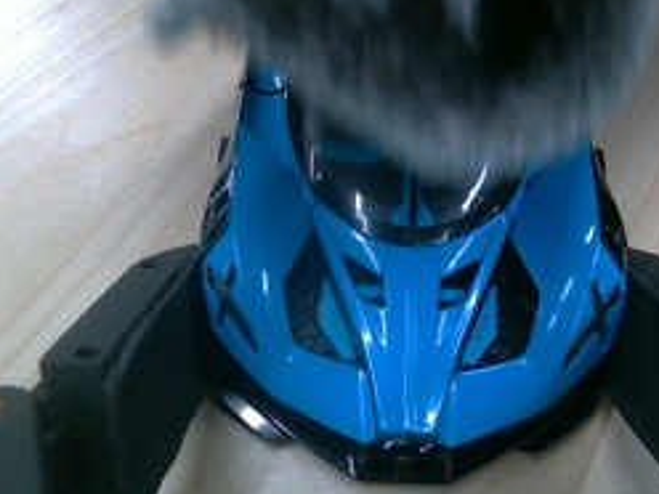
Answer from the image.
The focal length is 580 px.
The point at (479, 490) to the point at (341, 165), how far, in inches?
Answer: 2 in
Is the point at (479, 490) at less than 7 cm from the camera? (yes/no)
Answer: No
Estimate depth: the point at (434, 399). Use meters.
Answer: 0.08 m
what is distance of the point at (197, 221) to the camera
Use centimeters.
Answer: 12 cm
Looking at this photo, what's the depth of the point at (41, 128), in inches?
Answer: 5 in
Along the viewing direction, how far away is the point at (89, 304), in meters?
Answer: 0.11 m
